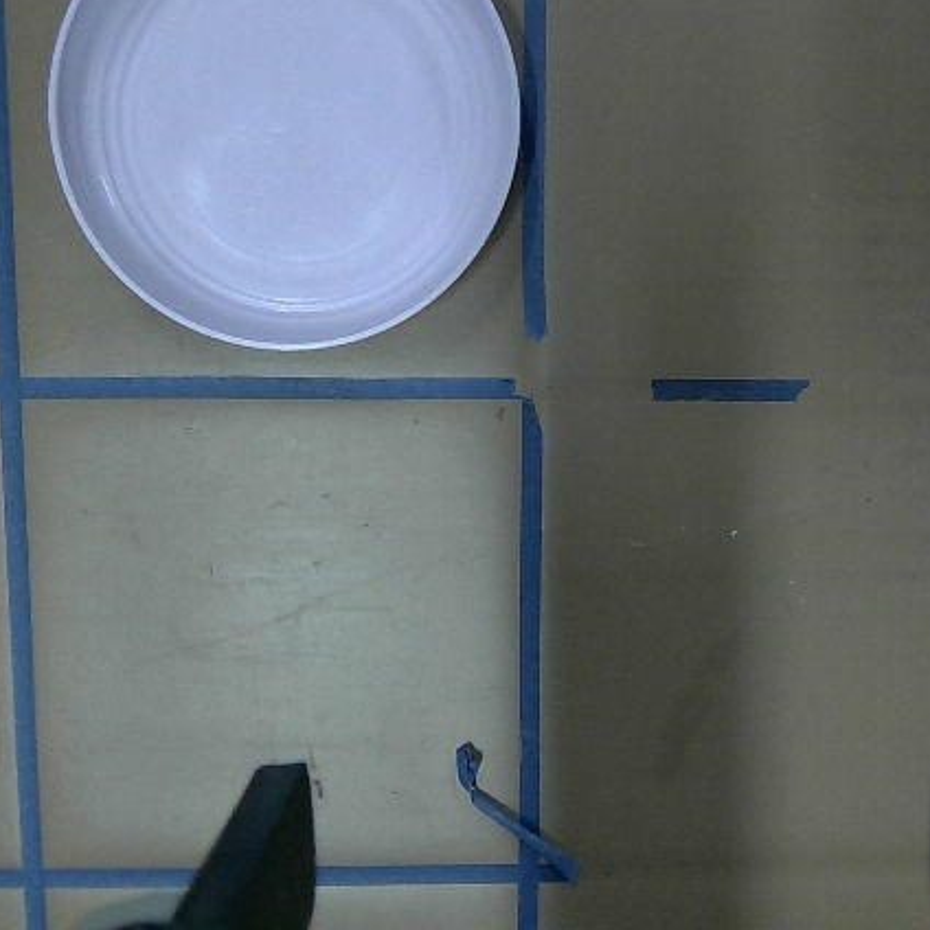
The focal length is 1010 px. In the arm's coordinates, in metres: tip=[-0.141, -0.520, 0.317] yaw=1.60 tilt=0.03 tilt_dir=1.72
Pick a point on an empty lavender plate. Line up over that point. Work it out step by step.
Empty lavender plate: at (286, 108)
Spot straight below the gripper: (555, 460)
Error right in the image ≈ -0.119 m
Error up in the image ≈ 0.162 m
Image right, in the arm's axes = (cos(yaw), sin(yaw)) = (cos(1.60), sin(1.60)) = (-0.029, 1.000)
Image up, in the arm's axes = (-sin(yaw), cos(yaw)) = (-1.000, -0.029)
Move = error right * image right + error up * image up = -0.119 * (-0.029, 1.000) + 0.162 * (-1.000, -0.029) = (-0.159, -0.124) m
New position = tip + move = (-0.141, -0.520) + (-0.159, -0.124) = (-0.300, -0.644) m
Length of the move = sqrt((-0.159)^2 + (-0.124)^2) = 0.202 m
Lined up before moving (within 0.02 m)? 0.202 >= 0.02, so no
